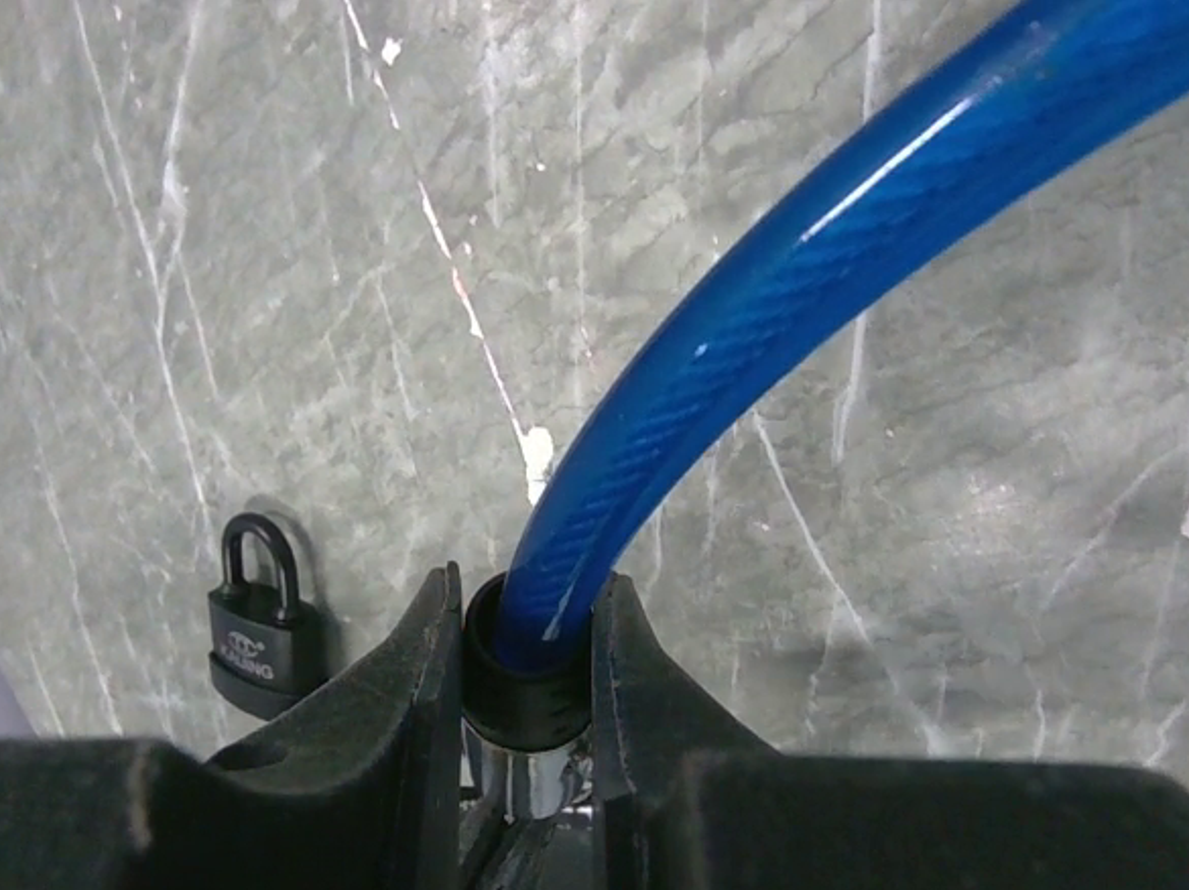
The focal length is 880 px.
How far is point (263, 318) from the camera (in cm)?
32.8
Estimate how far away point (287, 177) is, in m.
0.30
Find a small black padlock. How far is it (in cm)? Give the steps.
Location: (248, 616)
Edges: (210, 617), (322, 613)
Size in the image = √((322 − 210)² + (617 − 613)²) = 112 px
Physical size ≈ 4.9 cm
Depth = focal length × physical size ÷ size in the image = 880 × 4.9 ÷ 112 = 38.5 cm
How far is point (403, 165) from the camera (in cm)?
27.0
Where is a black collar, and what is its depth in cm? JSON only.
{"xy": [529, 693], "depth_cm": 9.1}
